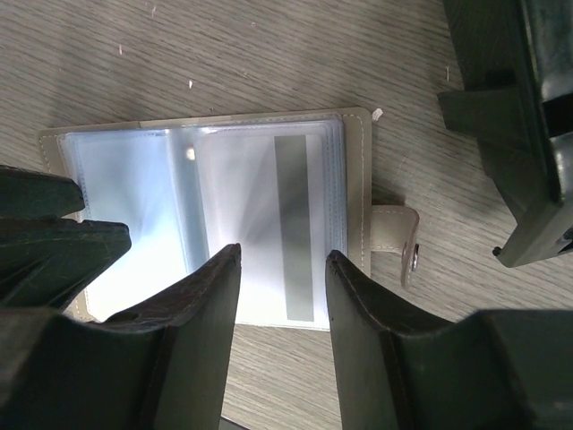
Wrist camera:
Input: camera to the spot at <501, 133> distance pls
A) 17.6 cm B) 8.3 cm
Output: B) 8.3 cm
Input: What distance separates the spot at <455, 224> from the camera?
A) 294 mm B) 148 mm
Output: B) 148 mm
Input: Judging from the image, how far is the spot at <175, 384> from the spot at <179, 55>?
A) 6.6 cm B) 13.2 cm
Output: B) 13.2 cm
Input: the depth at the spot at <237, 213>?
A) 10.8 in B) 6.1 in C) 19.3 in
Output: B) 6.1 in
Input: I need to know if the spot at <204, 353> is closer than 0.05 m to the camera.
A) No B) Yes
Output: A) No
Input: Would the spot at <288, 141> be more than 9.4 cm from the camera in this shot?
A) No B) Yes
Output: B) Yes
